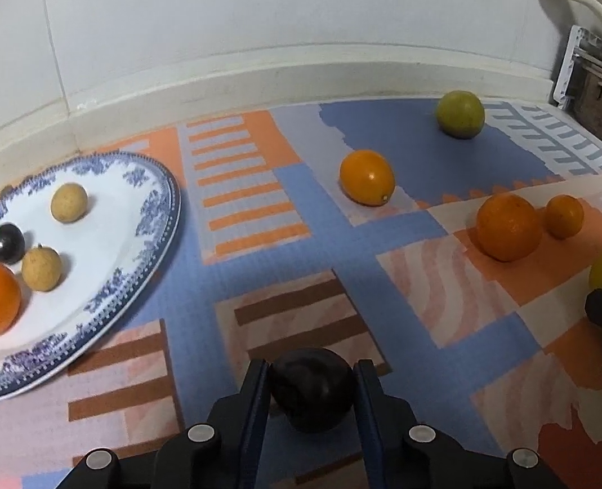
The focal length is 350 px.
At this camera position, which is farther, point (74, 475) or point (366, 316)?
point (366, 316)

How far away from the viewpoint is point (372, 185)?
19.8 cm

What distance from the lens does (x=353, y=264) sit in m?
0.17

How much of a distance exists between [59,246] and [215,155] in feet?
0.44

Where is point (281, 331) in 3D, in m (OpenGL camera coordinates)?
(-0.008, -0.037, -0.145)

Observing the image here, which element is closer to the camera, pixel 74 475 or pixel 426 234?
pixel 74 475

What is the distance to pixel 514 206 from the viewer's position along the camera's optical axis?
0.16 m

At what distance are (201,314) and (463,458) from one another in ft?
0.41

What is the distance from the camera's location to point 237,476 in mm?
61

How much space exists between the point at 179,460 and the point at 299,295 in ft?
0.35

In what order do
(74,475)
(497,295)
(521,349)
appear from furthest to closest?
(497,295) > (521,349) > (74,475)

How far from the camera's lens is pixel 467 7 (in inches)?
13.12

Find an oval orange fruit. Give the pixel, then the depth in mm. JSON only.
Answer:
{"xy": [368, 177], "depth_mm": 197}

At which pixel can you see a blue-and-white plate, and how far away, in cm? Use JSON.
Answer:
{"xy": [134, 259], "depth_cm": 16.5}

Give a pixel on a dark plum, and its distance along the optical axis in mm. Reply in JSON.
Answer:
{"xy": [311, 395], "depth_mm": 96}

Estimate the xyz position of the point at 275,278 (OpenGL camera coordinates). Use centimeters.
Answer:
(-1.2, -1.6, -16.8)

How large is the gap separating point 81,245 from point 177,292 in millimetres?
84

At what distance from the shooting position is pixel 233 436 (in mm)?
72

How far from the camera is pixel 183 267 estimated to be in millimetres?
173

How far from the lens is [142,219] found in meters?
0.19
